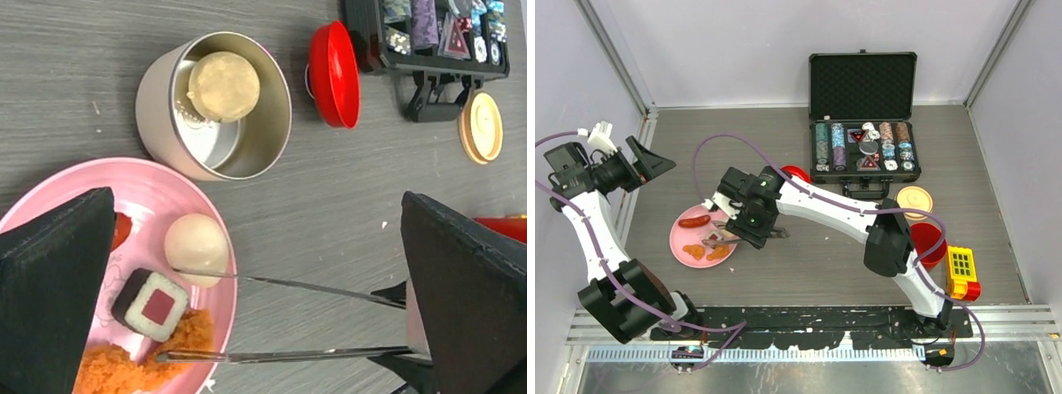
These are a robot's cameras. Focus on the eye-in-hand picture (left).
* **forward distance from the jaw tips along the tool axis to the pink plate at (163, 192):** 132 mm
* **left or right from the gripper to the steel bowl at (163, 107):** left
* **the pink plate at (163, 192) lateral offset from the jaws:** left 76 mm
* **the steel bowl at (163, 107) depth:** 353 mm
